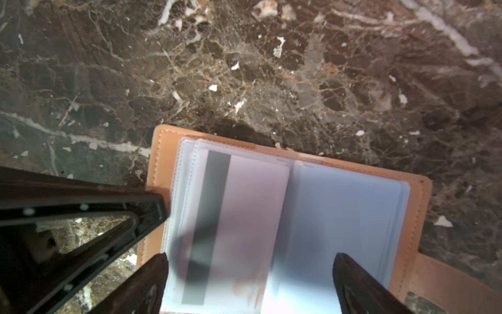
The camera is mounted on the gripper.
### I'm trying to aim at the tan stitched leather-like card holder at [159, 163] — tell me the sideways and up/down shift.
6.2 centimetres to the left and 3.1 centimetres up, then it's aligned.

### How far must the jaws travel forward to reach the level of the tan stitched leather-like card holder at [159, 163]?
5.0 centimetres or so.

